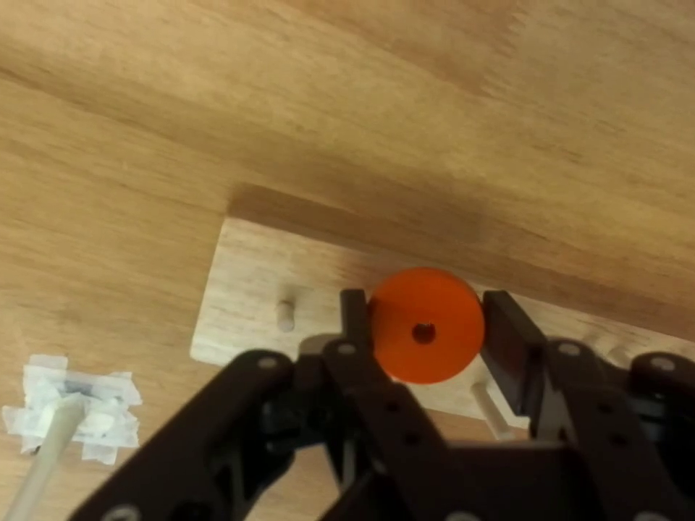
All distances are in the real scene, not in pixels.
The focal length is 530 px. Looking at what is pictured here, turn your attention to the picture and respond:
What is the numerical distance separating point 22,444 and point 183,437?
14.9 centimetres

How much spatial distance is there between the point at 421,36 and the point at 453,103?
2.3 cm

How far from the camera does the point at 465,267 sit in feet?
0.65

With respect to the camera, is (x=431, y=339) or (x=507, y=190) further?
(x=507, y=190)

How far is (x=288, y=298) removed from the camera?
18.9 centimetres

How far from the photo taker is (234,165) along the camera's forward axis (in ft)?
0.56

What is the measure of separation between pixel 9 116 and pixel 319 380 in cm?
12.3

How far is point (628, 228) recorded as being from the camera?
20.2 cm

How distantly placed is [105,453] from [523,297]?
173 mm

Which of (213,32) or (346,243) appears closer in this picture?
(213,32)

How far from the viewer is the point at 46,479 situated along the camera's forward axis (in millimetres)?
170

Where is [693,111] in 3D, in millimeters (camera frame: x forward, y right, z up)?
(188, 118, 51)

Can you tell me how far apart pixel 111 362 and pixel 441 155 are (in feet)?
0.46

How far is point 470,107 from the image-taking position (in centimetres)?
17.5

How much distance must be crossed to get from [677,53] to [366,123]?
105mm

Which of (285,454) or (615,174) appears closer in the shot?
(285,454)

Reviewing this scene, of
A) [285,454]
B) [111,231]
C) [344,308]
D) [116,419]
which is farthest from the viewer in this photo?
[116,419]

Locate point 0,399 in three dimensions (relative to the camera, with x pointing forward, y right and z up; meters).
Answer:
(0.191, -0.128, -0.052)

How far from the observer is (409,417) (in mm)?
94

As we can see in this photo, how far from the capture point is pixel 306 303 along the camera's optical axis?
19.1cm

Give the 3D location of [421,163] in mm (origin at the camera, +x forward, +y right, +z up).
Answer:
(180, 25, 33)

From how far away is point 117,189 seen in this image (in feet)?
0.55

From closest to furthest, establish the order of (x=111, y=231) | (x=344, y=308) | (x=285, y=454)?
(x=285, y=454) → (x=344, y=308) → (x=111, y=231)
